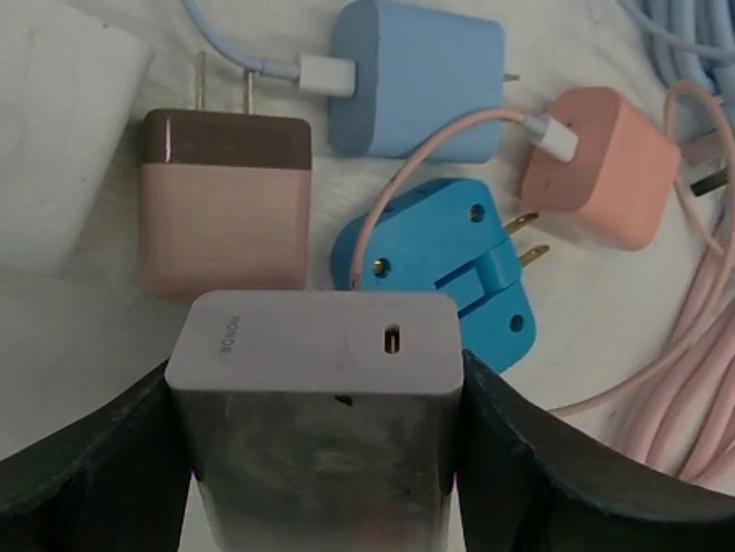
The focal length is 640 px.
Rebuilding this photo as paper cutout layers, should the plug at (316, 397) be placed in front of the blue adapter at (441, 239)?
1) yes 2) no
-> 1)
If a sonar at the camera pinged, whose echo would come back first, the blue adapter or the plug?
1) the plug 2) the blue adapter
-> 1)
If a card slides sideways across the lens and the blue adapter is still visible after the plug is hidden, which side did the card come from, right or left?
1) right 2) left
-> 2)
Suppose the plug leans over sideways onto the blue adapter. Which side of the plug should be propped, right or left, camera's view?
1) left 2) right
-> 2)
